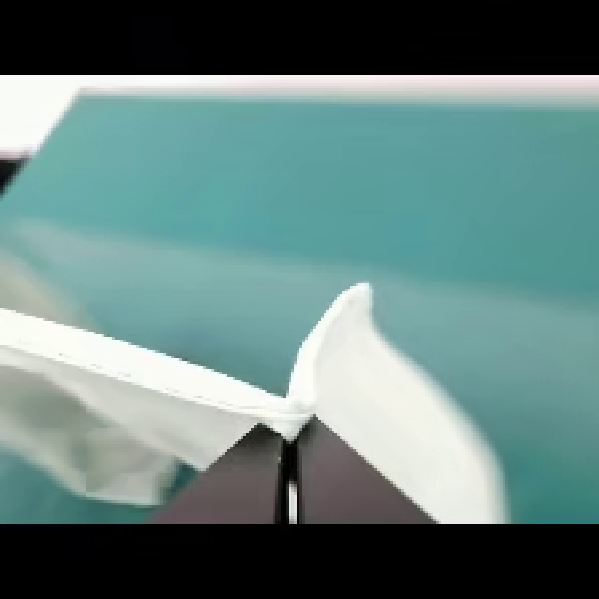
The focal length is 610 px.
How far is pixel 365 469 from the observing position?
0.13m

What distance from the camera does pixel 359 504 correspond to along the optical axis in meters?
0.11

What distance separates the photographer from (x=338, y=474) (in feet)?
0.41

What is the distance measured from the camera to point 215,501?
4.34 inches

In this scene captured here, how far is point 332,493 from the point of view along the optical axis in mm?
117

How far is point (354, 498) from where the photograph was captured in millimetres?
113

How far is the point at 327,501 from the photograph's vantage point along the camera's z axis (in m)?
0.12
